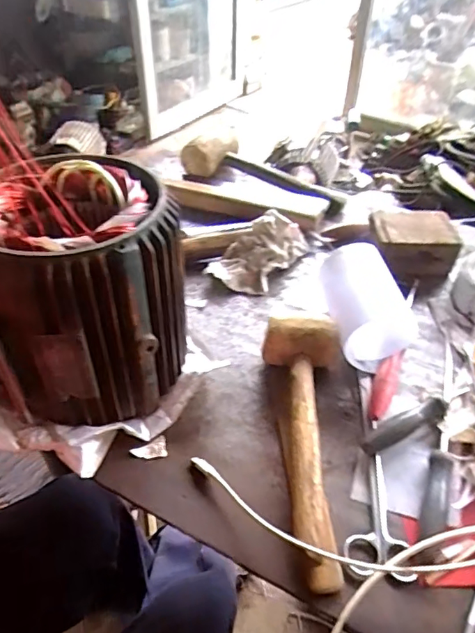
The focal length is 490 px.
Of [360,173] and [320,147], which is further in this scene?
[360,173]

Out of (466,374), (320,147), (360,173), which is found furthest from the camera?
(360,173)

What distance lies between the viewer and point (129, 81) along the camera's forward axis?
8.357 ft

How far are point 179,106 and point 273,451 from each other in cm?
235.1

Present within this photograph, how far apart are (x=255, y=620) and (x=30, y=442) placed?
2.356ft

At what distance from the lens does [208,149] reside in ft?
2.627

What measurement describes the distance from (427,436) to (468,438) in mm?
36

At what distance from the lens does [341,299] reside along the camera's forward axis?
0.529 m

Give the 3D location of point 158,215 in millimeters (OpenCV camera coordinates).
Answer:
(-62, -79, 389)

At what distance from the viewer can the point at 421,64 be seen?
2.175 meters

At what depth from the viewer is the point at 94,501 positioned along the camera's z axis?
624 mm

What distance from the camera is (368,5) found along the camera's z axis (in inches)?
73.90

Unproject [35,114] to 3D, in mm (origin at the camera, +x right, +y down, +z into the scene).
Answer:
(-946, -950, 2314)

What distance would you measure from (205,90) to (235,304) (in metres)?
2.209

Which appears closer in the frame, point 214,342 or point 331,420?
point 331,420

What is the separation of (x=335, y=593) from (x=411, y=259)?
0.436 meters

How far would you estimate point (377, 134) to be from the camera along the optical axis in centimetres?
208.1

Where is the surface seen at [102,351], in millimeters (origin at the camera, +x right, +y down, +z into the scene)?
(-117, 30, 427)

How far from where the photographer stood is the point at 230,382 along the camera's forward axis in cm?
53.4

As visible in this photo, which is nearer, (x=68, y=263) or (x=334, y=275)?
(x=68, y=263)

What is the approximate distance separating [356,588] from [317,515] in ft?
0.195

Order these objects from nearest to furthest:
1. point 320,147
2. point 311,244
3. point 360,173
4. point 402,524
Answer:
1. point 402,524
2. point 311,244
3. point 320,147
4. point 360,173

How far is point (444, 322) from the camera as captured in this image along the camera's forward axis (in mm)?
603
